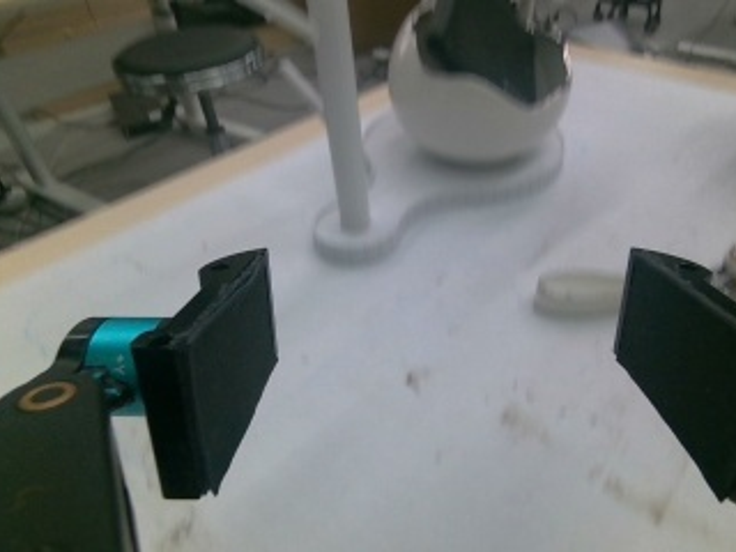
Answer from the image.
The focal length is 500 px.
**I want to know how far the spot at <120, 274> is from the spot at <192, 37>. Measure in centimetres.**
Roughly 102.8 cm.

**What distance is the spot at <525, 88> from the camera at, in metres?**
Roughly 0.354 m.

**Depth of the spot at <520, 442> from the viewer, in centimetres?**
Roughly 22.2 cm.

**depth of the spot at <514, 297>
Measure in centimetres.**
Roughly 29.1 cm.

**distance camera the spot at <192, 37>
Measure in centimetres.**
Roughly 117.3 cm.

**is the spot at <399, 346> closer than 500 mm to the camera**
Yes.

